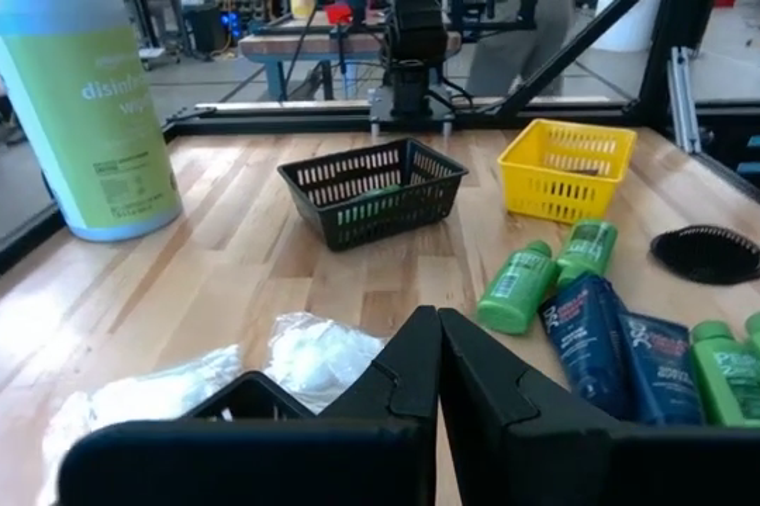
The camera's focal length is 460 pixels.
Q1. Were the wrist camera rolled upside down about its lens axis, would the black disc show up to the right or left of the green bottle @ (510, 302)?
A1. left

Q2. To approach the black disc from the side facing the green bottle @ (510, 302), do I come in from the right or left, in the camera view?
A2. left

